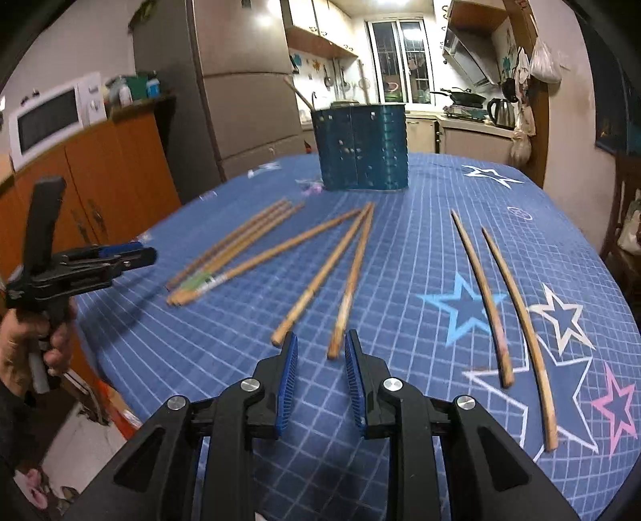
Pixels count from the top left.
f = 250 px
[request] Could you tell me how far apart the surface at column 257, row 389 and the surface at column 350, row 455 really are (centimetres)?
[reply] I'd say 6.4 cm.
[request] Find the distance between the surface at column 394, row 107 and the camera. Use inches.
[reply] It's roughly 10.9 in from the lens.
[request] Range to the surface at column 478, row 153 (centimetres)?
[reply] Depth: 111.7 cm.
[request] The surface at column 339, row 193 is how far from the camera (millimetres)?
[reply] That's 378 mm.
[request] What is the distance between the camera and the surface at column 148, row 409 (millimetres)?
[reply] It's roughly 118 mm from the lens.
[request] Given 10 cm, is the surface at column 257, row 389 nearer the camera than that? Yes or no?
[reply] Yes
